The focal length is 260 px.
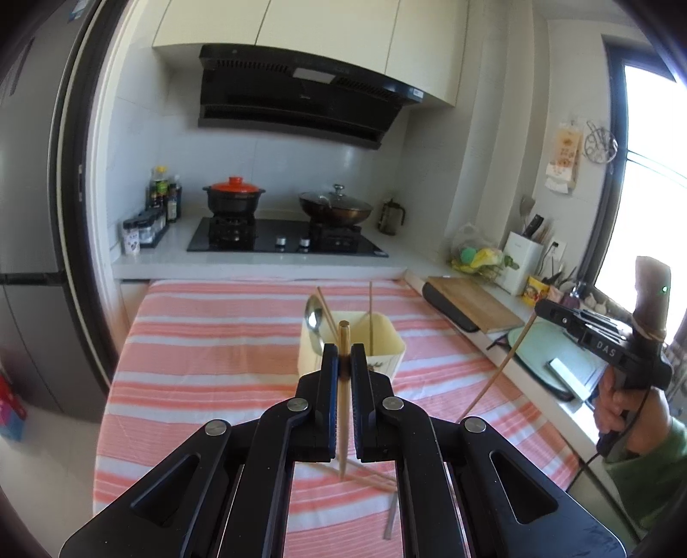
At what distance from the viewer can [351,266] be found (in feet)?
2.935

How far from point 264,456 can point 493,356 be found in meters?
0.710

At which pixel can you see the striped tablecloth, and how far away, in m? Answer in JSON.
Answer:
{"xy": [206, 344], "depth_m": 0.499}

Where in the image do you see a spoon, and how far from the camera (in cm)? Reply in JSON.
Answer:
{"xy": [314, 320], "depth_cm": 44.9}

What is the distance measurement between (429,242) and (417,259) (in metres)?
0.138

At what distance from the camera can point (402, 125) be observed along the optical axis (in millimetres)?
1277

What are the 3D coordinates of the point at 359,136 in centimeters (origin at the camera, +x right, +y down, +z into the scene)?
(9.1, -72.4, 115.6)

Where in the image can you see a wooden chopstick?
[342, 412]

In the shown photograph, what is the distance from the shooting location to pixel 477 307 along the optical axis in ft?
2.432

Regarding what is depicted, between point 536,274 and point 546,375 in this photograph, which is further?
point 536,274

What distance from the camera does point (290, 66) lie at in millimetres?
712

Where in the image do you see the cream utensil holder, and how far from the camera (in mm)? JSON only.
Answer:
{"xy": [389, 344], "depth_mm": 471}

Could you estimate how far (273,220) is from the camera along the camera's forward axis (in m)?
1.217

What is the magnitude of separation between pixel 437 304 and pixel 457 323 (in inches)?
4.22

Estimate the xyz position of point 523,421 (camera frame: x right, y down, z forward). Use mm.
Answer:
(405, 306, 428)

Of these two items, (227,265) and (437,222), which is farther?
(437,222)

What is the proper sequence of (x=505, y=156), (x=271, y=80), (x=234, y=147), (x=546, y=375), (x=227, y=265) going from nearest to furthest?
(x=546, y=375) → (x=227, y=265) → (x=271, y=80) → (x=505, y=156) → (x=234, y=147)

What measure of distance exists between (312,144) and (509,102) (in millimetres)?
992

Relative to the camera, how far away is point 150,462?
0.241 metres

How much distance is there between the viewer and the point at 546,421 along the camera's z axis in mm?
420

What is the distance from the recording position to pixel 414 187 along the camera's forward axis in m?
1.261
